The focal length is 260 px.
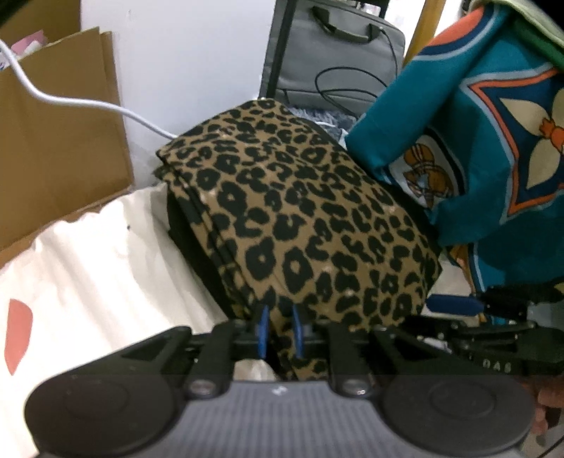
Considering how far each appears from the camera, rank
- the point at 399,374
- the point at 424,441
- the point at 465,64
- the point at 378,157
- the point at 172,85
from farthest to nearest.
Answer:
1. the point at 378,157
2. the point at 172,85
3. the point at 465,64
4. the point at 399,374
5. the point at 424,441

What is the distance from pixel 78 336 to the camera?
18.5 cm

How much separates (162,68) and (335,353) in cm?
35.6

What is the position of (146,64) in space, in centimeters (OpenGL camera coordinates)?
(-16.5, 21.9, -23.9)

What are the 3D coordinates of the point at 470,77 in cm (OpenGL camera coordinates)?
(23.6, 20.1, -20.9)

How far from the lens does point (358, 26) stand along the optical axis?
48.5 cm

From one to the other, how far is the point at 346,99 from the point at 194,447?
72.3 cm

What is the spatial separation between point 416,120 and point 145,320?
15.69 inches

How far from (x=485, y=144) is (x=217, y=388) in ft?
1.13

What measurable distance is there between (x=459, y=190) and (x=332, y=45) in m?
0.48

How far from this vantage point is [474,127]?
0.23 metres

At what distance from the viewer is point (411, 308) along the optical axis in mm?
240

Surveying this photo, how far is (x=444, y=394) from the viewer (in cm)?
4.6

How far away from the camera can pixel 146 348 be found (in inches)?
3.00

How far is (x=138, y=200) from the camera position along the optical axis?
268mm

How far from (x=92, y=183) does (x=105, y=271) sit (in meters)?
0.16

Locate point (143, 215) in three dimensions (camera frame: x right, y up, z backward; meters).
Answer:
(-0.150, 0.028, -0.262)

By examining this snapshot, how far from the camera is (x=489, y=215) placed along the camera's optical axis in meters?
0.26

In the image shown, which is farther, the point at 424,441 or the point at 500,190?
the point at 500,190

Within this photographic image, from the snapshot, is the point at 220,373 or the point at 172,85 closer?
the point at 220,373

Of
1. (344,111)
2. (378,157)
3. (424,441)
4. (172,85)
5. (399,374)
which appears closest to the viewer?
(424,441)

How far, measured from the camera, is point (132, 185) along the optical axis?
1.135 feet
